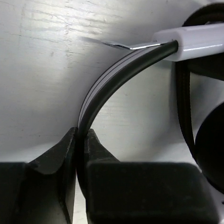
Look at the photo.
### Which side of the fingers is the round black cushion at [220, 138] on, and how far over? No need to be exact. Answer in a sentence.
Centering the tool tip on the round black cushion at [220, 138] calls for a sideways translation of 12 centimeters to the right.

